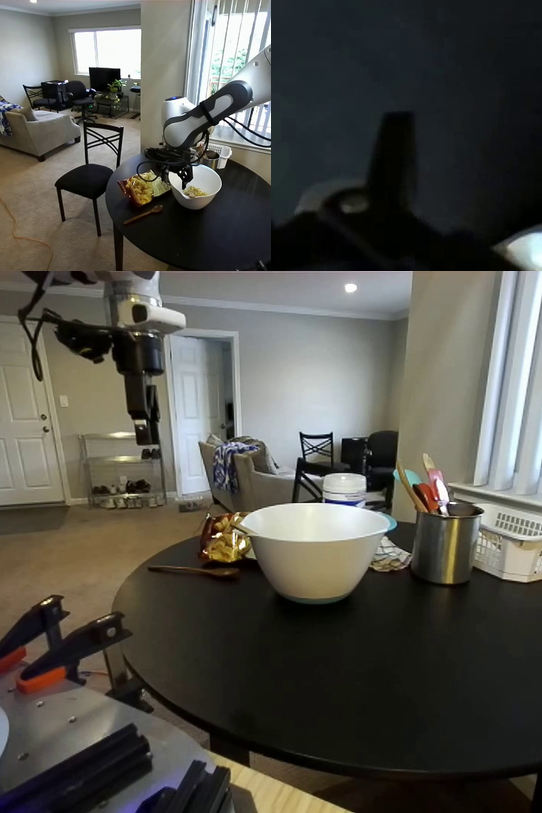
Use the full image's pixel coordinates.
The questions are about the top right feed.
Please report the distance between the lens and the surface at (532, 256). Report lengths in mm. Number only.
378
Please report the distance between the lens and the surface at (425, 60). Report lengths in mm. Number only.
494
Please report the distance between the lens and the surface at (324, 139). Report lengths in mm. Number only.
536
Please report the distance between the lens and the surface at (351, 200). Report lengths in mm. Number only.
118
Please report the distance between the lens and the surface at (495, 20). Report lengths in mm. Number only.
473
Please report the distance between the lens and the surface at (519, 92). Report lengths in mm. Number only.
494
